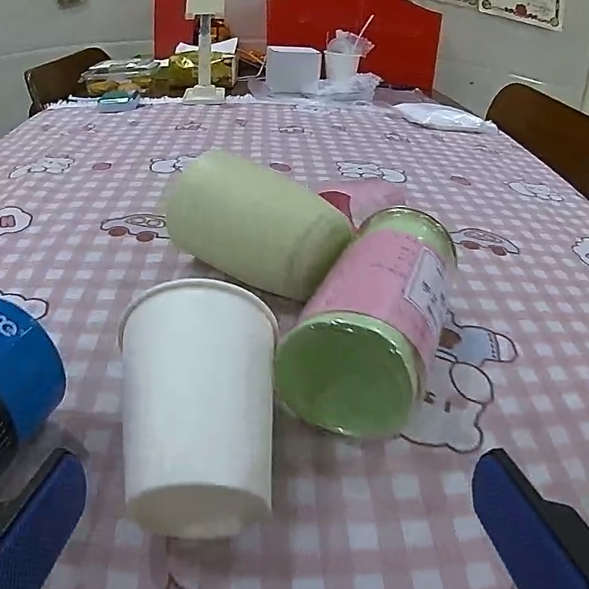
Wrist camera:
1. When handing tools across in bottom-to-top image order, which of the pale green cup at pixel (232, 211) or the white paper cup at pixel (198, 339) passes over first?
The white paper cup
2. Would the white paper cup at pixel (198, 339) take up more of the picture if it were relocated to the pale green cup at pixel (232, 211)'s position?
No
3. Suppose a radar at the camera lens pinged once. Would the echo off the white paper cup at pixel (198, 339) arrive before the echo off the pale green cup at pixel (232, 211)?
Yes
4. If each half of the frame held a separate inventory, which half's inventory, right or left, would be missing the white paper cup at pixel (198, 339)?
Right
